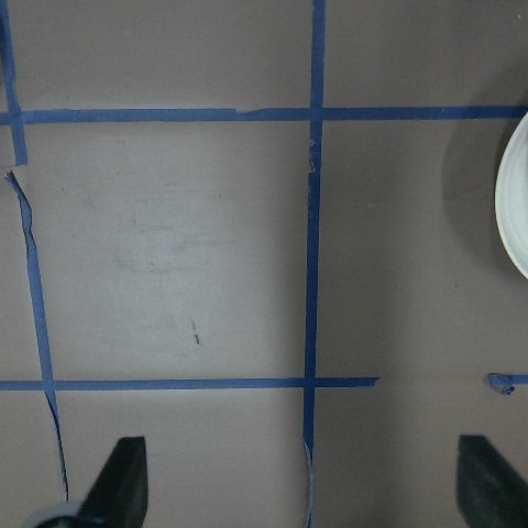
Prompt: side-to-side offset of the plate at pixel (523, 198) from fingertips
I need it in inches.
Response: 8 in to the right

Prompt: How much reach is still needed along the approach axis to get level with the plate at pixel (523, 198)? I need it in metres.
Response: 0.27 m

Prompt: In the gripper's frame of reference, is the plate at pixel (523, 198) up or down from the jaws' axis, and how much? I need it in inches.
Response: 3 in up

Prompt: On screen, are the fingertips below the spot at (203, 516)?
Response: no

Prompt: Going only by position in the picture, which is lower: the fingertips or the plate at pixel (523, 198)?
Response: the fingertips

